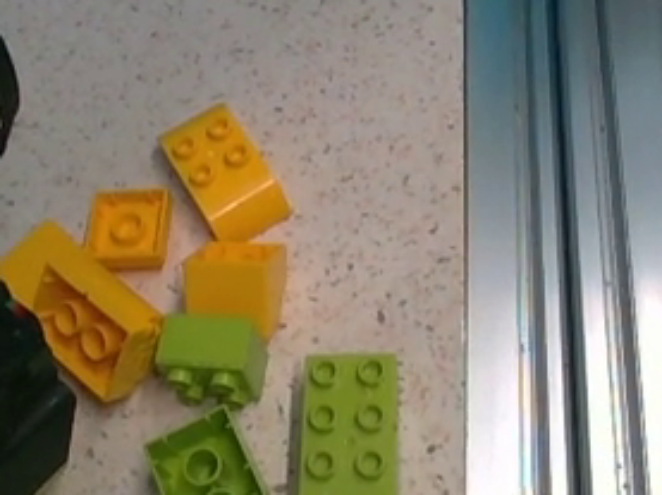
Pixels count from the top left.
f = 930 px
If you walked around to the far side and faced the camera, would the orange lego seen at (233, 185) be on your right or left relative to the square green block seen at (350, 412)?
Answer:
Right.
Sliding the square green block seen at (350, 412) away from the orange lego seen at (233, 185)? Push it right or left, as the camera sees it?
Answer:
Right.
